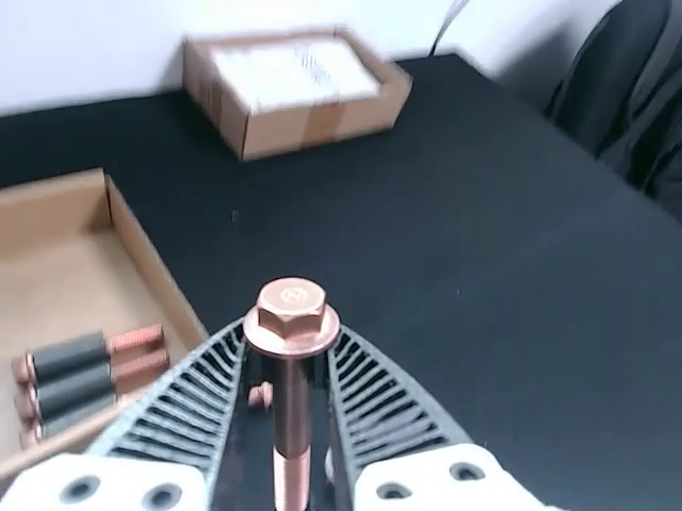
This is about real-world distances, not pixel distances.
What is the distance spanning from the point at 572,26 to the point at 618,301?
60.4 centimetres

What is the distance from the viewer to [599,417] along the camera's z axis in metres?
0.354

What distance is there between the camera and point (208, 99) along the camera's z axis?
0.413 metres

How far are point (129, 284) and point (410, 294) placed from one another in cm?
20.0

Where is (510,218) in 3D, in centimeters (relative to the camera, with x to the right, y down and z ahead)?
(17.5, -2.9, 47.3)

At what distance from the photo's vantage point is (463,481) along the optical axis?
0.073m

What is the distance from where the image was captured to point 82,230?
1.005 ft

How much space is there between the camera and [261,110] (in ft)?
1.255

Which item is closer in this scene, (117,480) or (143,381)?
(117,480)

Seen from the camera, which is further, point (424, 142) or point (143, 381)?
point (424, 142)

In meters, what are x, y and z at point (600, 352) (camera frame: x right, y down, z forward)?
(0.218, 0.085, 0.395)

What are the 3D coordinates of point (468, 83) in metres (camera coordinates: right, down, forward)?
(0.179, -0.216, 0.634)

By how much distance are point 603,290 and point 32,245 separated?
45.9 cm

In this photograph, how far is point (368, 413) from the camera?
0.091 metres

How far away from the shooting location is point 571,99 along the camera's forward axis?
75.7cm

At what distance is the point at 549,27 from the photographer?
792 mm

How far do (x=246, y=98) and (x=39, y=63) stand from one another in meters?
0.153

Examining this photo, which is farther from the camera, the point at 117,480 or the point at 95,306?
the point at 95,306

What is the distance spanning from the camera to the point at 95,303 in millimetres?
287

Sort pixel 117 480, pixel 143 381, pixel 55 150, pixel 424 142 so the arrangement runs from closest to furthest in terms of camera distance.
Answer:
pixel 117 480 → pixel 143 381 → pixel 55 150 → pixel 424 142

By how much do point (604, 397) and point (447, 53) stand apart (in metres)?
0.490

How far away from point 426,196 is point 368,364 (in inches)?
14.50

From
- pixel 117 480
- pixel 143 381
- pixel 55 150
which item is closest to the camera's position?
pixel 117 480
